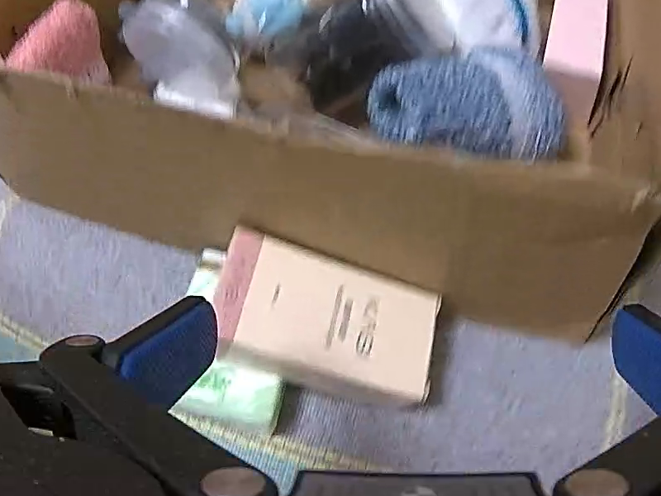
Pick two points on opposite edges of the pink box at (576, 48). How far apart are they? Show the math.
Actual size ≈ 2.9 cm
Opposite edges: (546, 44), (604, 53)
Size in the image = √((604 − 546)² + (53 − 44)²) = 59 px
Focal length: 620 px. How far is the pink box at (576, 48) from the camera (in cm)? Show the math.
Depth = focal length × actual size / size in the image = 620 × 2.9 / 59 = 30.5 cm
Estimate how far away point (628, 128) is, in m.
0.233
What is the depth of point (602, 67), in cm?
30.9
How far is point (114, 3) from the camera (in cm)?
32.5
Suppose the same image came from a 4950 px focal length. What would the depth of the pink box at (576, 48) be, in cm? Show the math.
Depth = focal length × actual size / size in the image = 4950 × 2.9 / 59 = 243.3 cm
